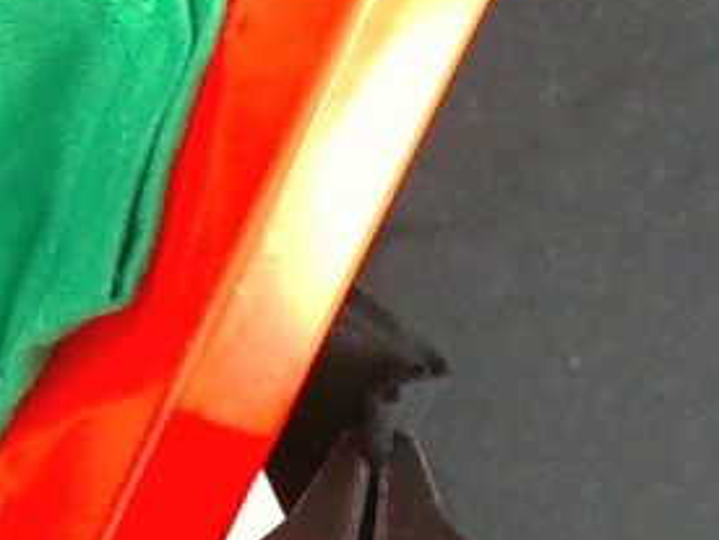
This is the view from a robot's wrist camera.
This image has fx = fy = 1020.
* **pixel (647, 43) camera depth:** 0.20 m
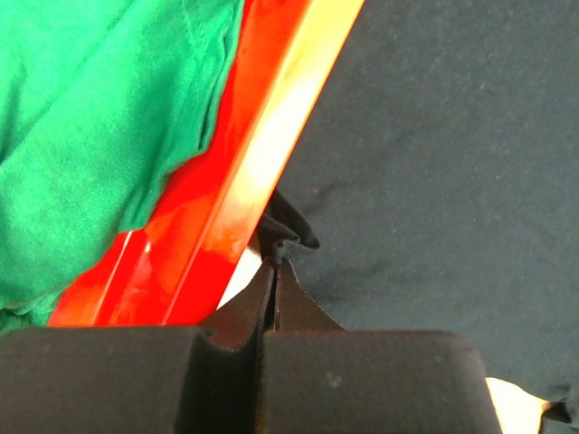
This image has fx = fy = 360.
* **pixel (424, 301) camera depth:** 0.24 m
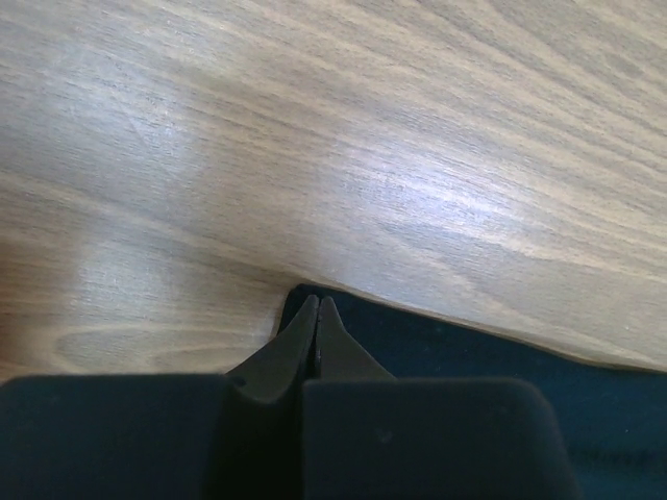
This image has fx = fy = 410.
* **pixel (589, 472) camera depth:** 0.23 m
